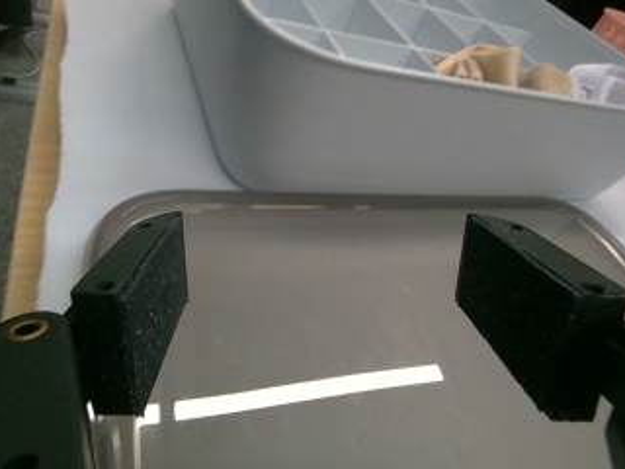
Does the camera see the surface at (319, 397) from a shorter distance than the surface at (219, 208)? yes
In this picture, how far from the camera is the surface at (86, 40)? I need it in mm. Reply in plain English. Roughly 248 mm from the viewpoint.
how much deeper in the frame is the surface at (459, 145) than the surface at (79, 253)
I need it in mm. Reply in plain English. The surface at (459, 145) sits 61 mm further back.
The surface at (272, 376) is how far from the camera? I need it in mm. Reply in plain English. 147 mm, roughly.
